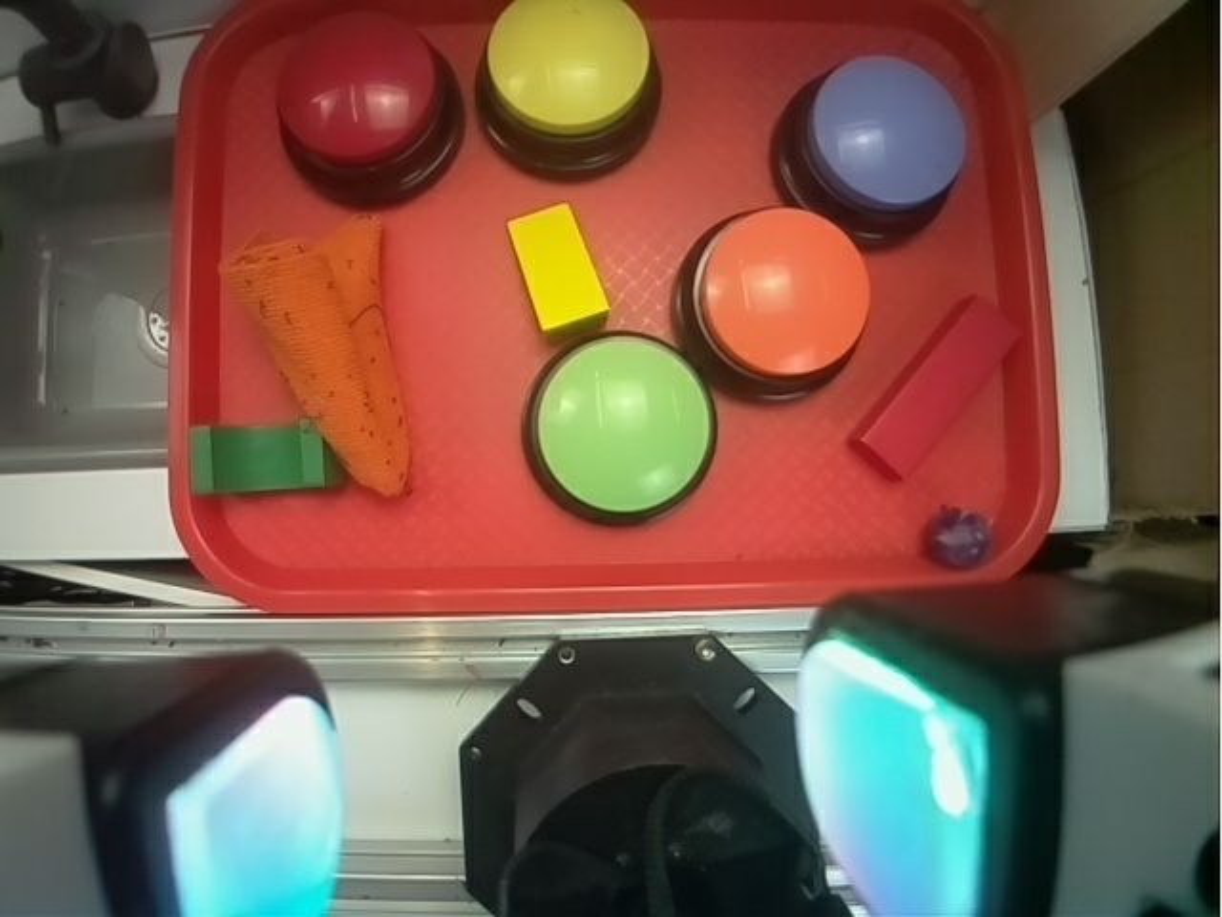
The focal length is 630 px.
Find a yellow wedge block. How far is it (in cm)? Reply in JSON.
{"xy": [558, 268], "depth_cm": 27.5}
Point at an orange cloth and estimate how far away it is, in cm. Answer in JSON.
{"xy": [329, 344], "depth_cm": 24.0}
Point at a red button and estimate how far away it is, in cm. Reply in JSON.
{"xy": [359, 100], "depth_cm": 26.0}
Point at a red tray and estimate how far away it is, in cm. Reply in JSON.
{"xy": [212, 554], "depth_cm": 27.8}
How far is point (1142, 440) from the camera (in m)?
0.289
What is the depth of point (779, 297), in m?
0.259
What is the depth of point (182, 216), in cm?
28.2
